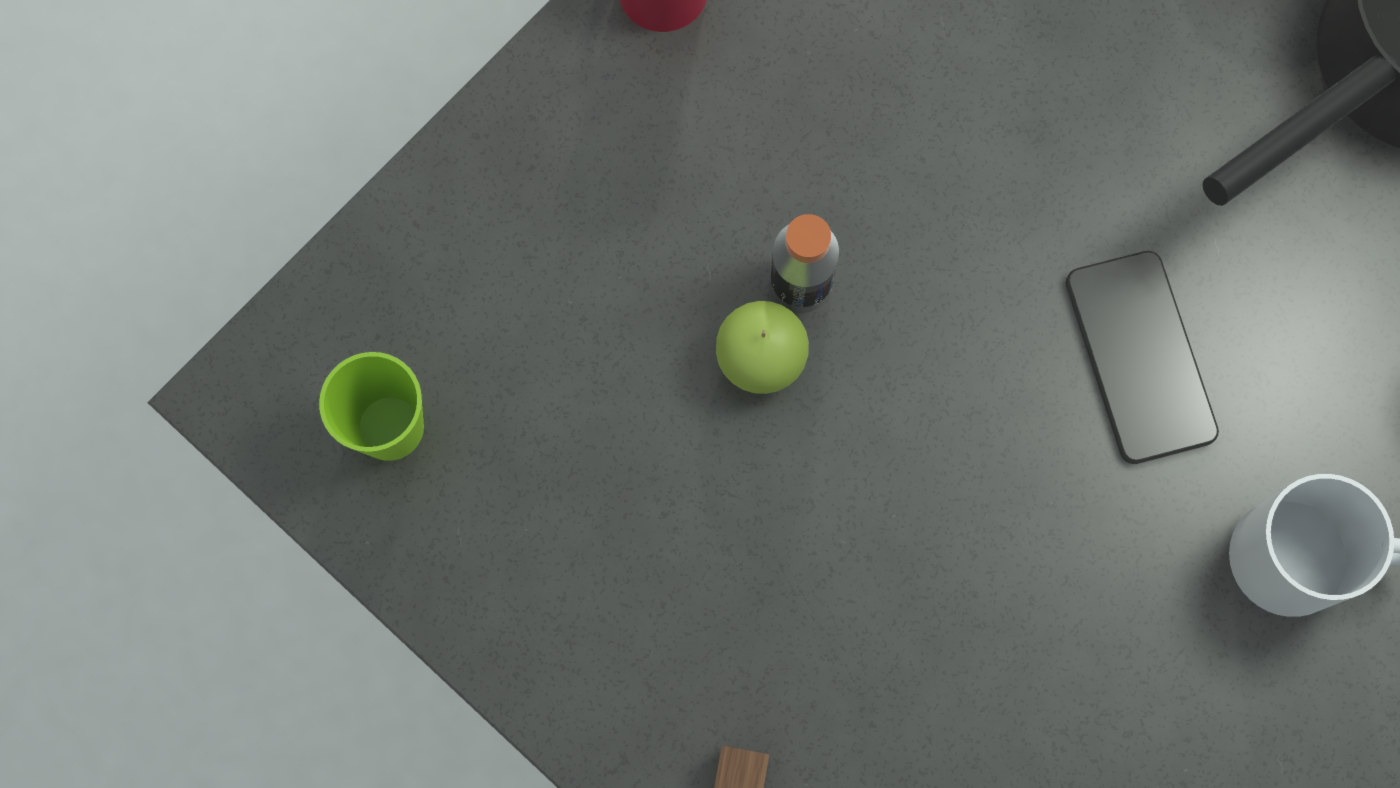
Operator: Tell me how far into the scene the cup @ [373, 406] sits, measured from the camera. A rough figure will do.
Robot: Approximately 1.3 m
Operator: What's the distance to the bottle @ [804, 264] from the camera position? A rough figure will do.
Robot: Approximately 1.3 m
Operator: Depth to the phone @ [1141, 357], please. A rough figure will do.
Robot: Approximately 1.3 m
